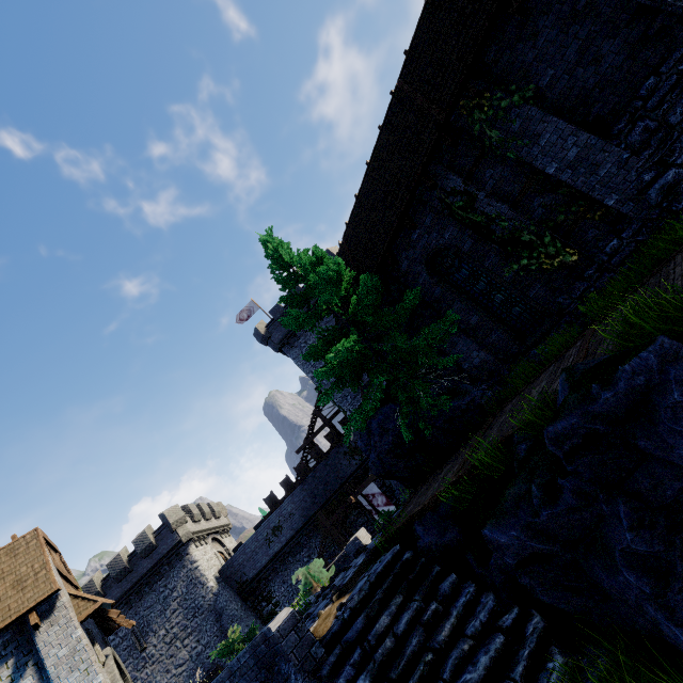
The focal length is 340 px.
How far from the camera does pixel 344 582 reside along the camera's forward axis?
825 centimetres

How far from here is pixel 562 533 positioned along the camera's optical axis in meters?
3.64

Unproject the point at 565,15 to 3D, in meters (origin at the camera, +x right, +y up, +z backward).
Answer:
(4.73, 6.90, -7.22)

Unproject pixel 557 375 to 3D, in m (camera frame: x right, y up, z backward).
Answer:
(3.70, -0.58, -5.85)

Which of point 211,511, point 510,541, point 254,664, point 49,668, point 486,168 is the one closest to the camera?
point 510,541

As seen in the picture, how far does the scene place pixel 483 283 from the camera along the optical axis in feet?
35.4

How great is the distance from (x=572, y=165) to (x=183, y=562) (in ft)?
120

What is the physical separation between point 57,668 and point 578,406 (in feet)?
51.7

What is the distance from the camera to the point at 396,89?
11.5 m

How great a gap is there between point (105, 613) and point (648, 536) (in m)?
16.7

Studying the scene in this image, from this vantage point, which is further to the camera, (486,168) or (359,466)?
(359,466)

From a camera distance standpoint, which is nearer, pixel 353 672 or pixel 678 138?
pixel 353 672

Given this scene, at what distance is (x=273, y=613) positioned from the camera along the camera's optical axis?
2875 centimetres

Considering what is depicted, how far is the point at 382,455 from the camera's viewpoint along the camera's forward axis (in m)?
10.3

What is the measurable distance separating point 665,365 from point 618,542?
5.81 ft

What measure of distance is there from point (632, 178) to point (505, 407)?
5603 mm

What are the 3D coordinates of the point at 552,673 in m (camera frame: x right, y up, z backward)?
(2.29, -3.61, -3.71)

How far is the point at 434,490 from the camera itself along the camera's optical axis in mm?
7145

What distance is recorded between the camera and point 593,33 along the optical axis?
7047mm

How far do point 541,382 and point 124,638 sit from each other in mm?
37440

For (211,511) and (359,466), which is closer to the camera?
(359,466)

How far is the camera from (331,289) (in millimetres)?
10383

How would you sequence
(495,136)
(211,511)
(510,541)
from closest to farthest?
(510,541) → (495,136) → (211,511)
